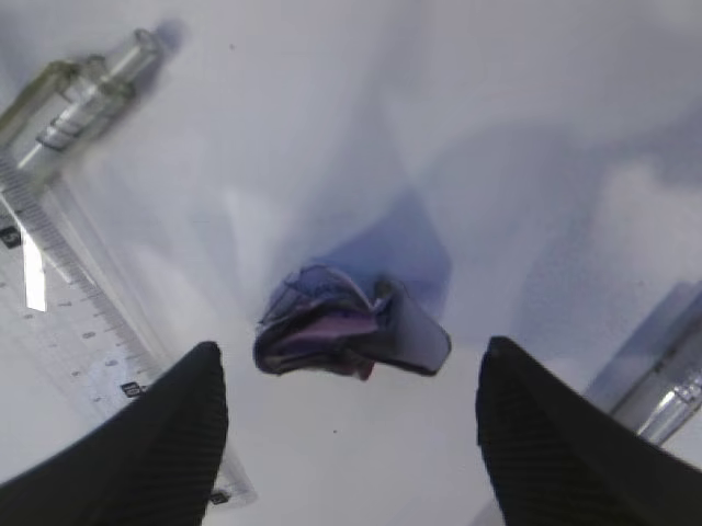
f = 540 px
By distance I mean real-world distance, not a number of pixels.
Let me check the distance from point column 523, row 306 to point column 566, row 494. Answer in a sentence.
The actual distance between point column 523, row 306 and point column 566, row 494 is close to 58 mm.
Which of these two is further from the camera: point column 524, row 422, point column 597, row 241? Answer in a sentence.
Comparing how far point column 524, row 422 and point column 597, row 241 are from the camera, the farther is point column 597, row 241.
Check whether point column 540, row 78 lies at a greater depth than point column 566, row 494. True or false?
True
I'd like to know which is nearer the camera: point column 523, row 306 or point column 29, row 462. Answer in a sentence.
Comparing point column 523, row 306 with point column 29, row 462, the nearer to the camera is point column 523, row 306.
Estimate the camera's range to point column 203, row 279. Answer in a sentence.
The distance from the camera to point column 203, row 279 is 136 mm.
